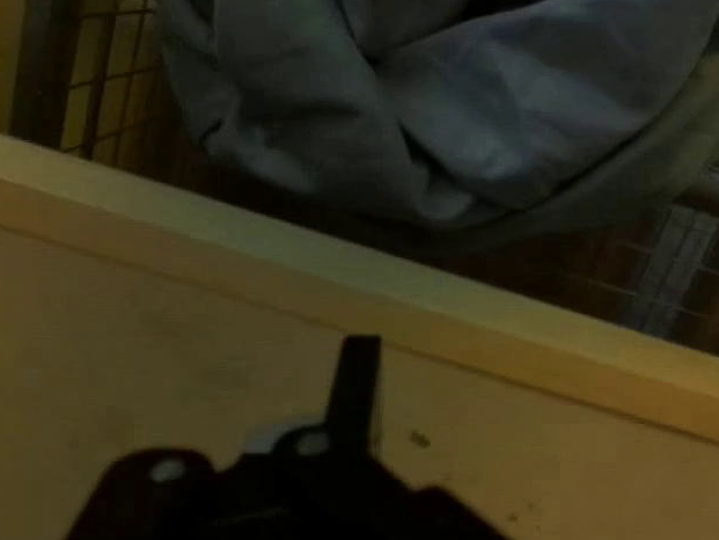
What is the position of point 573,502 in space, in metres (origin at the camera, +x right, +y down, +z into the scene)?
(0.072, 0.078, 0.278)

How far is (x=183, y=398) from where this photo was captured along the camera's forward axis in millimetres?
278

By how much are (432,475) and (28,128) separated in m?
0.24

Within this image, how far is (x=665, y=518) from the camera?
10.92 inches

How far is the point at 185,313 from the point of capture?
266 mm

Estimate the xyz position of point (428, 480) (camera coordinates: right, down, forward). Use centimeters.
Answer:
(2.3, 7.0, 28.1)

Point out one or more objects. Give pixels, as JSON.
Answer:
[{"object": "cloth", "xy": [528, 75]}]

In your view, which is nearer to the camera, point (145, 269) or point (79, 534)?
point (79, 534)

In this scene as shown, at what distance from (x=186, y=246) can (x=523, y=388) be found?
112 millimetres

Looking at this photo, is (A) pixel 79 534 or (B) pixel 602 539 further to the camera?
(B) pixel 602 539

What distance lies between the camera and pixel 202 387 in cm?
27.6

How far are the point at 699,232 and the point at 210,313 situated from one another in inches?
20.83

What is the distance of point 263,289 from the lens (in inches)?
10.21

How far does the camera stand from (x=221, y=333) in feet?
0.88

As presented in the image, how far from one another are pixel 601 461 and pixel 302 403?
0.10 m

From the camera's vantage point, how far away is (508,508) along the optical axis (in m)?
0.28

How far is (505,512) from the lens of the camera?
0.28 meters
